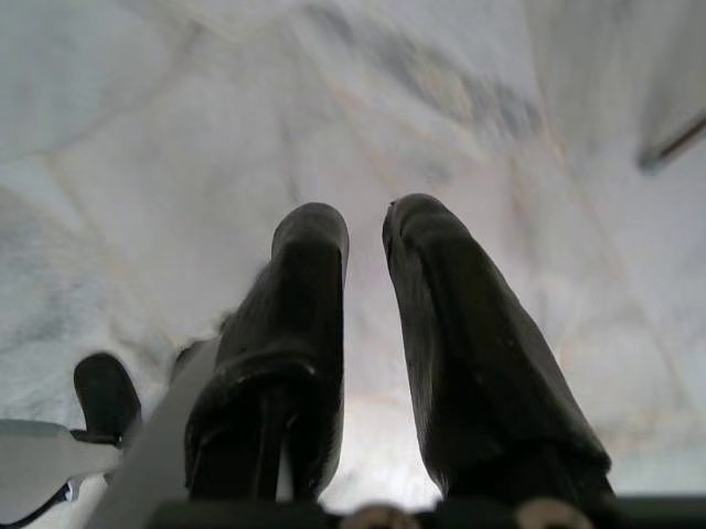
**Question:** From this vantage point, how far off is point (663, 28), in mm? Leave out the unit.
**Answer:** 707

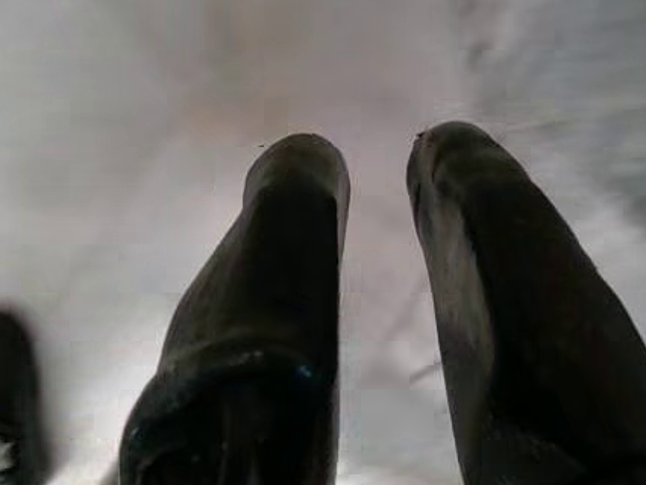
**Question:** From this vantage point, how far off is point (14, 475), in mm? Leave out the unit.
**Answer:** 635

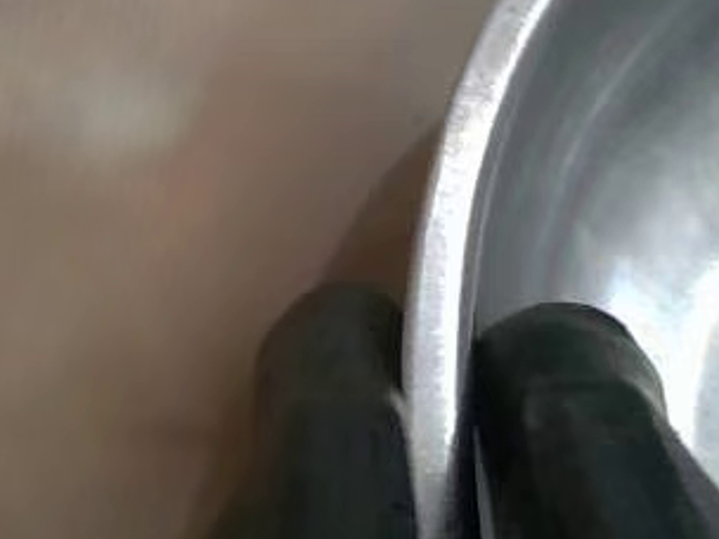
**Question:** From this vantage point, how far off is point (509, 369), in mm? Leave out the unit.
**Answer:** 79

